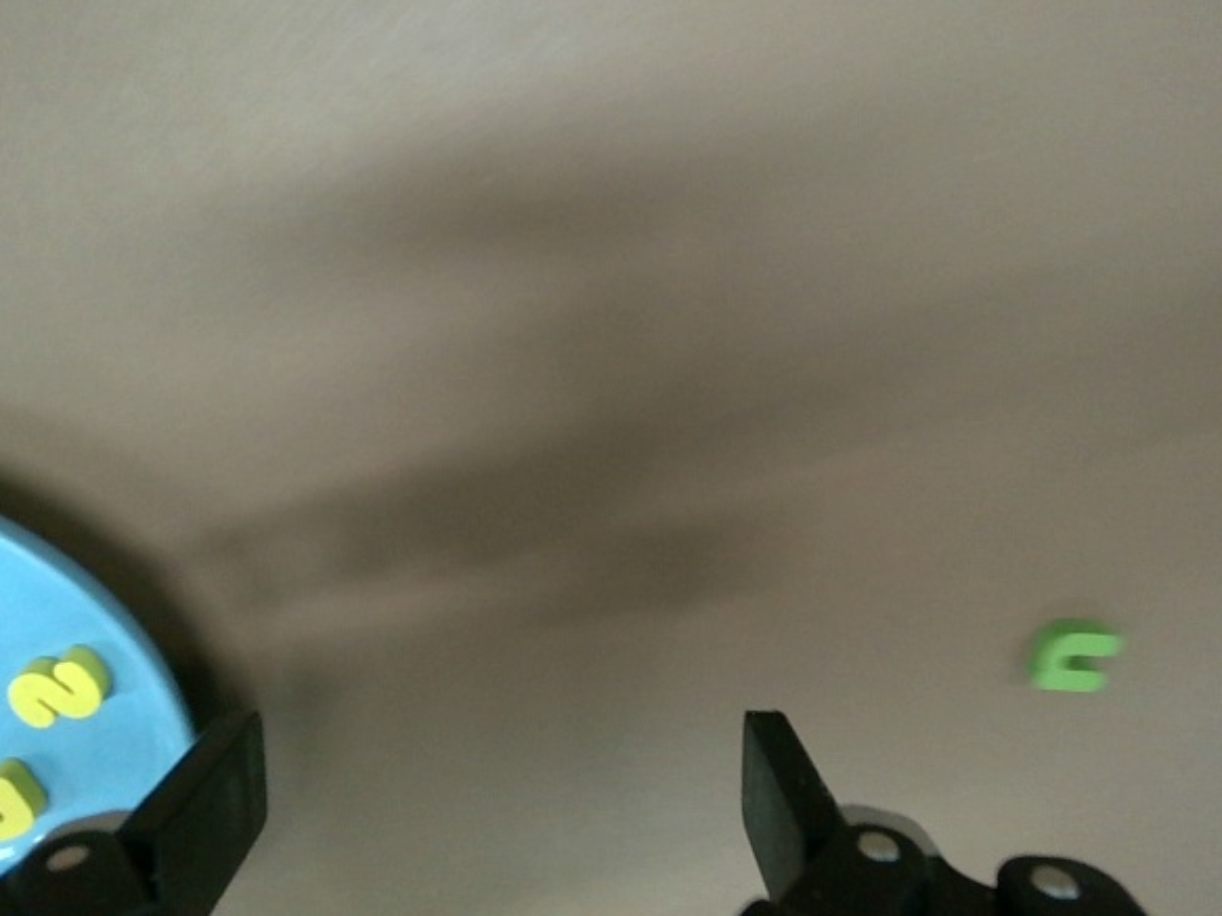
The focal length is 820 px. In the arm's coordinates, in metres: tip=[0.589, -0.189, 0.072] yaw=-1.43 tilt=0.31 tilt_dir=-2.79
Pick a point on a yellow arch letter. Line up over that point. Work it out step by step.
Yellow arch letter: at (70, 686)
Where the gripper would land: (502, 532)
Gap right in the image ≈ -0.127 m
Gap up in the image ≈ -0.036 m
Image right, in the arm's axes = (cos(yaw), sin(yaw)) = (cos(-1.43), sin(-1.43)) = (0.140, -0.990)
Image up, in the arm's axes = (-sin(yaw), cos(yaw)) = (0.990, 0.140)
Move = gap right · image right + gap up · image up = -0.127 · (0.140, -0.990) + (-0.036) · (0.990, 0.140) = (-0.053, 0.121) m
Goal = tip + move = (0.589, -0.189) + (-0.053, 0.121) = (0.536, -0.068) m
Length of the move = √((-0.053)² + 0.121²) = 0.132 m
Already lined up (within 0.02 m)? 0.132 ≥ 0.02, so no
